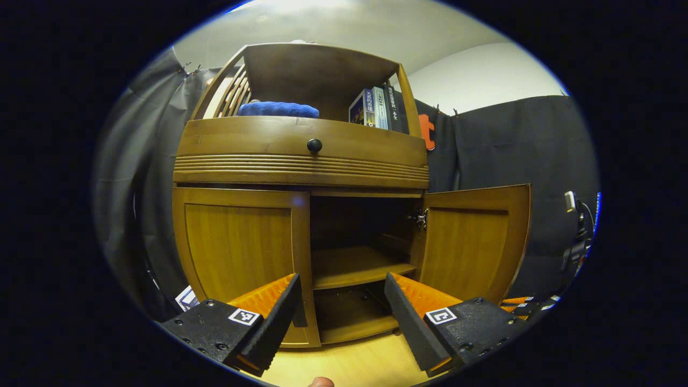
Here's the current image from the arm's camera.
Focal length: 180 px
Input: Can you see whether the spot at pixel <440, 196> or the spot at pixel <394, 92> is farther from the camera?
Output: the spot at pixel <394, 92>
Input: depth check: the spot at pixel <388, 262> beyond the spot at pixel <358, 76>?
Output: nope
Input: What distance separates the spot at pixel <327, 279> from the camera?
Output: 32.9 cm
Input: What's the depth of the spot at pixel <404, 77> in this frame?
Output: 40.7 cm
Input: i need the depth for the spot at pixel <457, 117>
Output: 87.6 cm
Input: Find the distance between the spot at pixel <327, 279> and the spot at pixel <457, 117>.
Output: 126.5 cm
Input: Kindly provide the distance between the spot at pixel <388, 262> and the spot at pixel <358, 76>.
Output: 73.7 cm
